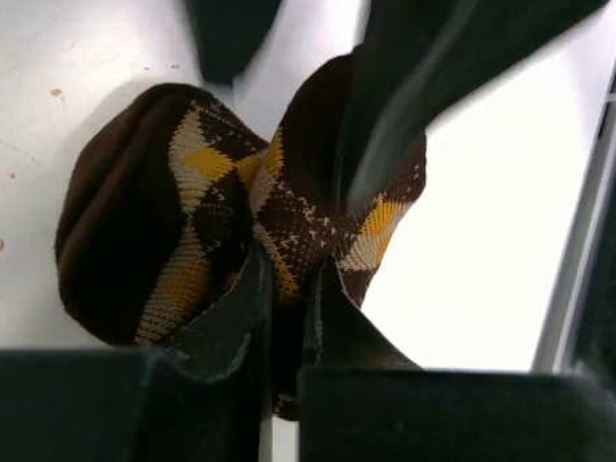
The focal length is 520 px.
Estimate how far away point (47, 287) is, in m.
0.140
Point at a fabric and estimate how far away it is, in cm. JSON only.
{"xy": [174, 191], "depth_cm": 15.0}
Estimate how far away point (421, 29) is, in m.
0.075
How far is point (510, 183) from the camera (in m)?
0.280
